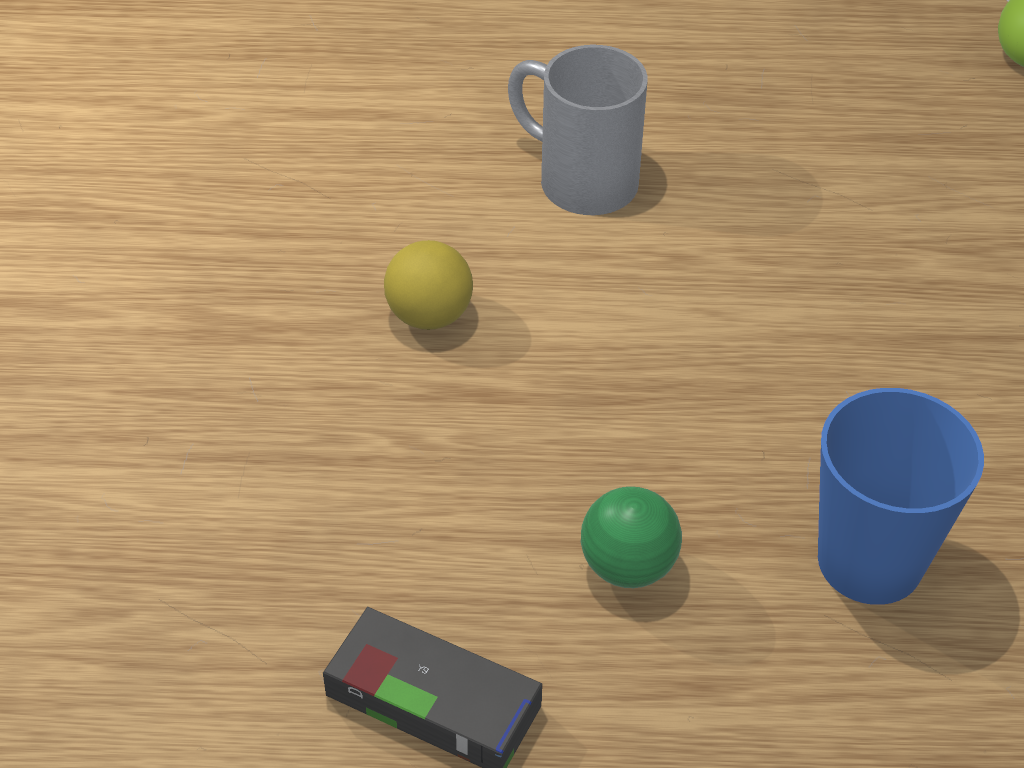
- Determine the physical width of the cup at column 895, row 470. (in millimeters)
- 79 mm
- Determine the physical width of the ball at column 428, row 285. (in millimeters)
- 55 mm
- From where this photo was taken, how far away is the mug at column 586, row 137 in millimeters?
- 1117 mm
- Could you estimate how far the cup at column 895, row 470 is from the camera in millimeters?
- 965 mm
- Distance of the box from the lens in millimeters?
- 893 mm
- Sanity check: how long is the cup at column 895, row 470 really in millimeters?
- 120 mm
